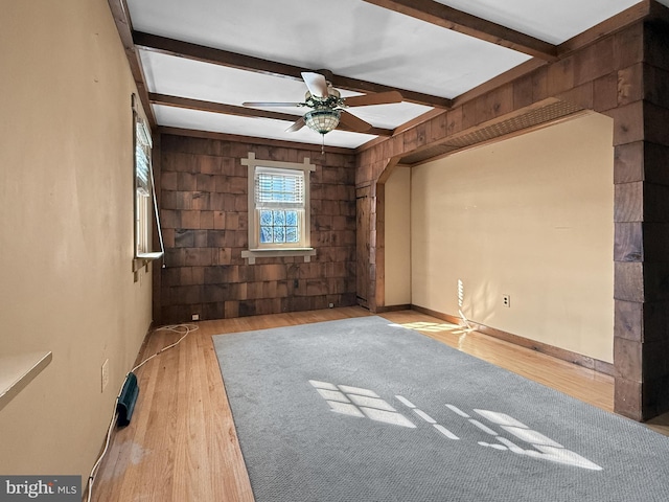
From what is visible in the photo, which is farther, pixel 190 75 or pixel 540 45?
pixel 190 75

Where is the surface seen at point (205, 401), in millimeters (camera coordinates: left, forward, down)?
(918, 2430, 1067)

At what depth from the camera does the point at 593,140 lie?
9.92 ft

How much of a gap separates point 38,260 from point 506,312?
4077mm

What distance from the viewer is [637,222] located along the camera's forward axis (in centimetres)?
213

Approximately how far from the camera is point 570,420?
2150 mm

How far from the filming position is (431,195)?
5027 millimetres

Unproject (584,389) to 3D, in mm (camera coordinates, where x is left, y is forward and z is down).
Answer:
(-1933, 2639, 1070)

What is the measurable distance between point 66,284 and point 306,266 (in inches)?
159

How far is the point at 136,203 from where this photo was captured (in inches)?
116

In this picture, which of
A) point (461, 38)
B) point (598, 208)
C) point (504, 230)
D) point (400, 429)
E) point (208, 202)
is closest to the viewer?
point (400, 429)

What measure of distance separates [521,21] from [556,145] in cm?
149

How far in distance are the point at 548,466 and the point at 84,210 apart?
101 inches

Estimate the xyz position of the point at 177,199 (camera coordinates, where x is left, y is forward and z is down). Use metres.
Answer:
(2.09, 4.55, -0.69)

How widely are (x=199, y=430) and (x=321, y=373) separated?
43.4 inches

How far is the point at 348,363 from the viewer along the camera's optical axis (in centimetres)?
313

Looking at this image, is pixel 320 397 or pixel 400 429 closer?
pixel 400 429

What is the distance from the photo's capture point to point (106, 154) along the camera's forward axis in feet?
6.44

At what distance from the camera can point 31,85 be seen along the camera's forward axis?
3.46 ft

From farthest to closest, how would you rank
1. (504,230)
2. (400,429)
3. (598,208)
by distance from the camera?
(504,230), (598,208), (400,429)

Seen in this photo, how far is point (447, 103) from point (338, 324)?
2.90 meters

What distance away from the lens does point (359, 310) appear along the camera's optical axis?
212 inches

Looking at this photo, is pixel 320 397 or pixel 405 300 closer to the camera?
pixel 320 397
